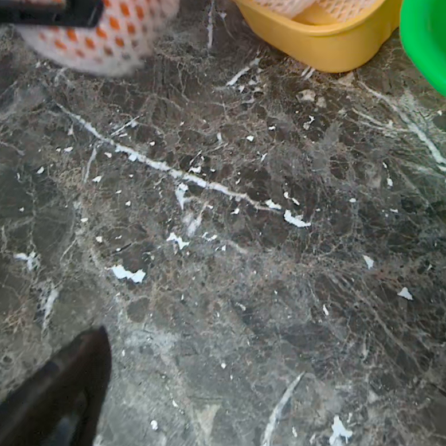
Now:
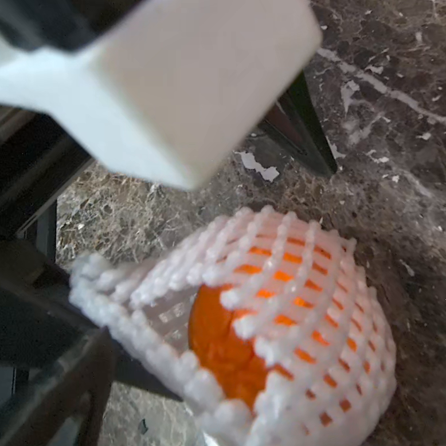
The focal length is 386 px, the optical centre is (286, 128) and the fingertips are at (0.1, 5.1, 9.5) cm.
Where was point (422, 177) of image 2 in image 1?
[239, 241]
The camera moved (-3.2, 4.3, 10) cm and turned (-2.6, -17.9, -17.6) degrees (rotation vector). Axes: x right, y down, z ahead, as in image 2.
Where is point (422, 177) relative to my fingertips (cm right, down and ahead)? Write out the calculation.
In image 1: (239, 241)
Lens distortion: small
Without the rotation = (239, 241) rotated by (2.6, 17.9, 17.6) degrees = (329, 221)
Shift in x = 329 − 422 = -93 px
Pixels from centre = 329 − 286 = 43 px
Depth = (focal length × move right − pixels from centre × move ahead) / shift = (386 × (-3.2) − 43 × 10) / (-93) = (-1235.2 − 430) / (-93) = -1665.2 / (-93) = 17.9 cm
Right of the camera = (x − centre x) × depth / focal length = (422 − 286) × 17.9 / 386 = 6.3 cm
Down from the camera = (y − centre y) × depth / focal length = (177 − 128) × 17.9 / 386 = 2.3 cm
Offset = (right, down, depth) − fingertips = (6.3, 2.3, 17.9) − (0.1, 5.1, 9.5) = (6.2, -2.8, 8.4) cm
Between the fingers? no
